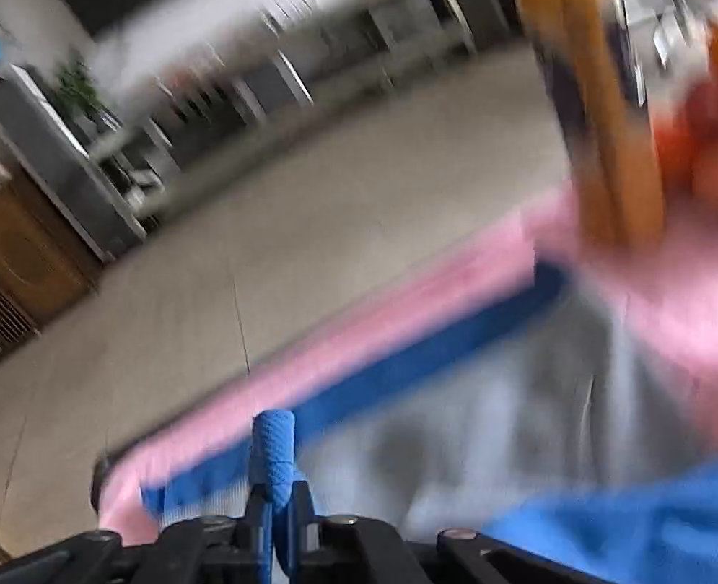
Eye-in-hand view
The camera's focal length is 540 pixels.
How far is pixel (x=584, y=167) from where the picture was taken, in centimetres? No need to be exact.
41 centimetres
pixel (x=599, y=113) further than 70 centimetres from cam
no
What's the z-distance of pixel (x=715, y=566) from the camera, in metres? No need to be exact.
0.20 metres
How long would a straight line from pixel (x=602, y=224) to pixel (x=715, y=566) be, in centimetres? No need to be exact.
30 centimetres
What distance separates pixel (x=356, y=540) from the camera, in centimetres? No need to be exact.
9 centimetres
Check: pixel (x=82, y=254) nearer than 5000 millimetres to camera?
yes
